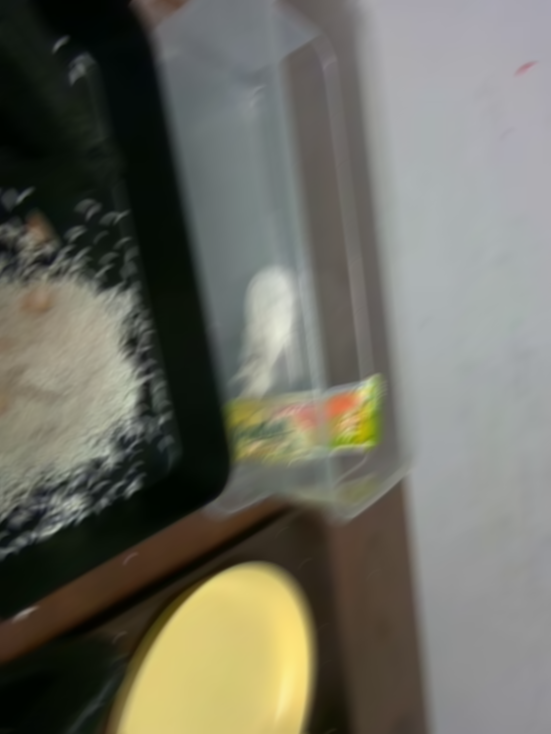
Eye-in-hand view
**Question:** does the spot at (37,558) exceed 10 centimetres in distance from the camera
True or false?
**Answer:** True.

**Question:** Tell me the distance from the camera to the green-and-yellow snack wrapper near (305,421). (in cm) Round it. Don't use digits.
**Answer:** Twenty-seven centimetres.

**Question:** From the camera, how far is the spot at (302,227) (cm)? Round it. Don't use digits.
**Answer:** Twenty-six centimetres.

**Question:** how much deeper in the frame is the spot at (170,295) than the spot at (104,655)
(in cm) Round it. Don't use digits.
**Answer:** Twenty centimetres.

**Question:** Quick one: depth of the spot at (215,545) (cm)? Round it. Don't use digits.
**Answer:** Thirty-three centimetres.

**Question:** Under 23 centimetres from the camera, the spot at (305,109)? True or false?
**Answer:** False.

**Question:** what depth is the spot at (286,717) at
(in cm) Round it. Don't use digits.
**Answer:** Thirty-five centimetres.

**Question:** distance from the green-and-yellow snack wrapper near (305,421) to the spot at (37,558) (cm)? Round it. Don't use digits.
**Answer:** Fifteen centimetres.

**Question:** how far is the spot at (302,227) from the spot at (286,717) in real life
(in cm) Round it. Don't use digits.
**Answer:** Thirty-five centimetres.

